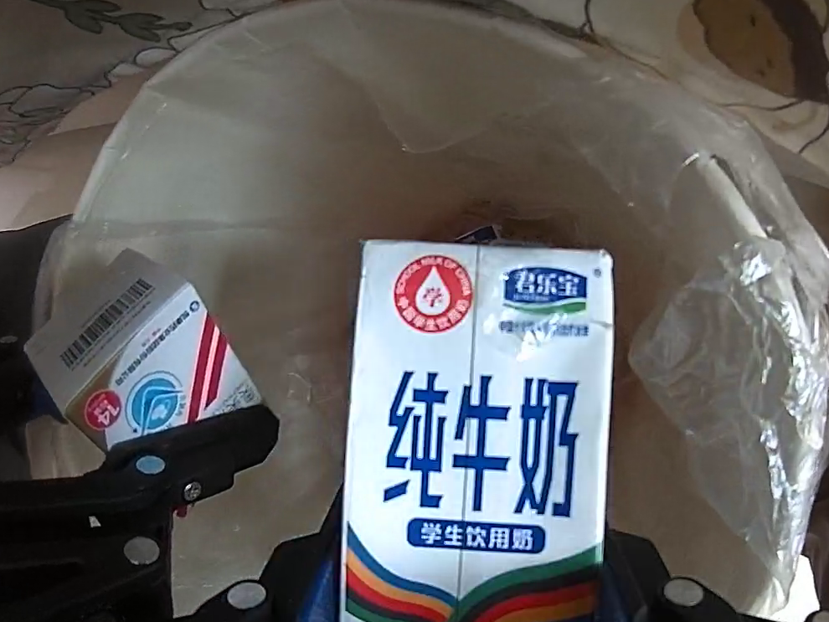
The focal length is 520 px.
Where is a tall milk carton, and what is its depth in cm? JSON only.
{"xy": [475, 498], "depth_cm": 8.9}
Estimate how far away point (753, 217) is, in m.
0.10
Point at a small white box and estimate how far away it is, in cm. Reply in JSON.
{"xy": [131, 358], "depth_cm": 10.9}
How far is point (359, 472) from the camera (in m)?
0.09
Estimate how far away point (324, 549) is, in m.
0.09
